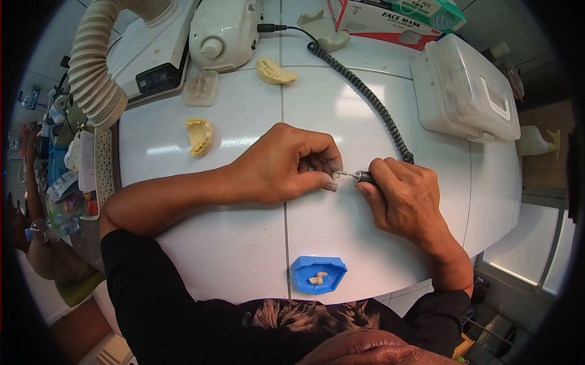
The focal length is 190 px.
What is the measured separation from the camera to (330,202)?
10.24 inches

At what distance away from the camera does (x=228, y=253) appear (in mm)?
263

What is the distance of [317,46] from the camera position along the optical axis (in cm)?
24.2

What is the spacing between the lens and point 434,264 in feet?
0.768

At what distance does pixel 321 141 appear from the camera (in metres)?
0.199

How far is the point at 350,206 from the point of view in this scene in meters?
0.260

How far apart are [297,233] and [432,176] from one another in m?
0.208

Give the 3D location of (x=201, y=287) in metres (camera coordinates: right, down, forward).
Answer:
(-0.177, 0.211, 0.277)

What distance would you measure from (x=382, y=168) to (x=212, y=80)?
274 millimetres

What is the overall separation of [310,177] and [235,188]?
8.5cm

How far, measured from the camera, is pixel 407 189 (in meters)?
0.190

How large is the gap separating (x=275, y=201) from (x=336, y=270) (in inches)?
6.27

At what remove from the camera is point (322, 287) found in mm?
257

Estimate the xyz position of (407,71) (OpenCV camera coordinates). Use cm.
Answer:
(20.9, -19.4, 25.9)

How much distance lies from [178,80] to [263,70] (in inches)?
5.26

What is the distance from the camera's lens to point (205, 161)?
0.248m

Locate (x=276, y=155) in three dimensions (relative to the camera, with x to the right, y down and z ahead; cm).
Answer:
(-1.8, -2.1, 18.4)
